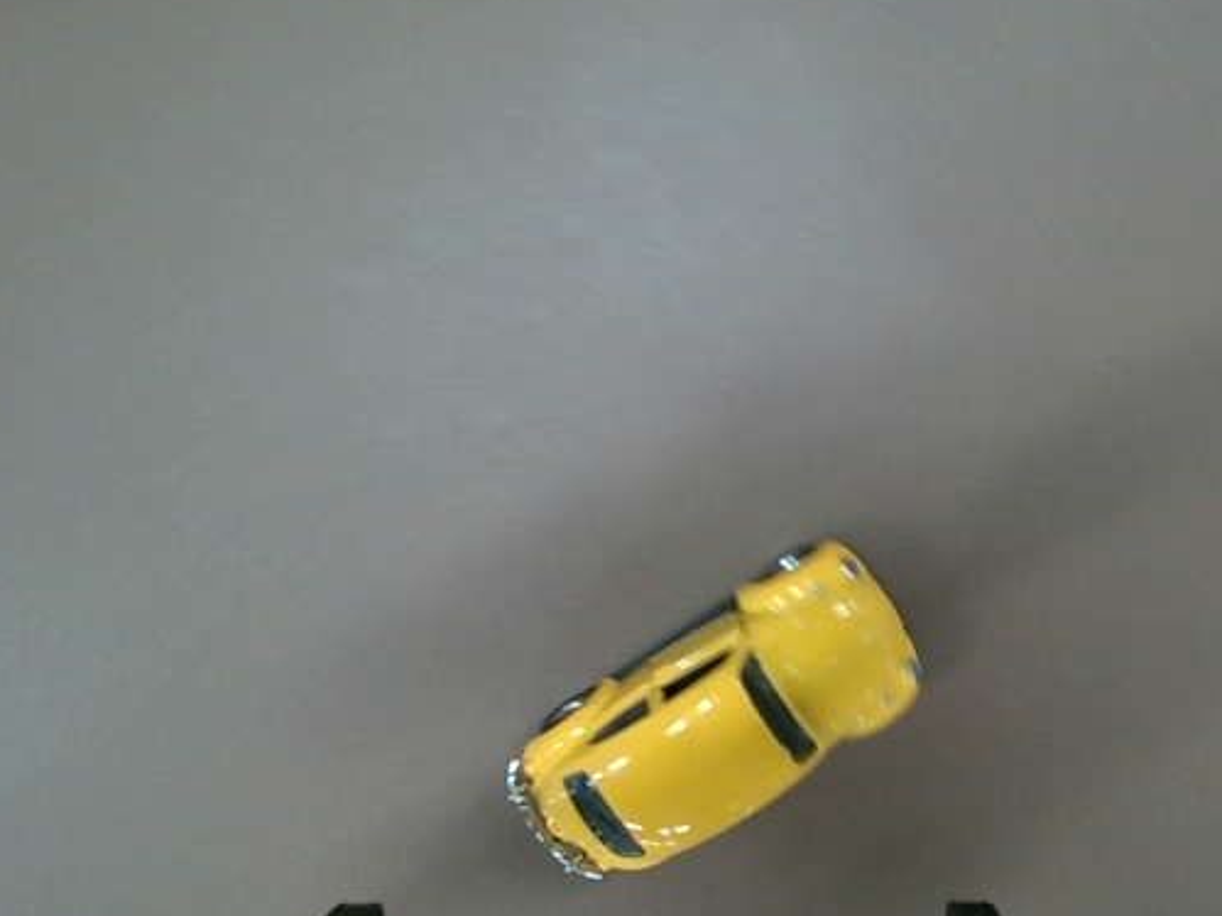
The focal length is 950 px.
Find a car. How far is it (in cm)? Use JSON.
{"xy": [716, 709], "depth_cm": 22.4}
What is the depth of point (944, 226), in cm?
23.7
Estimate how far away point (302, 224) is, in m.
0.230
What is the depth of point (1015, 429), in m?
0.247
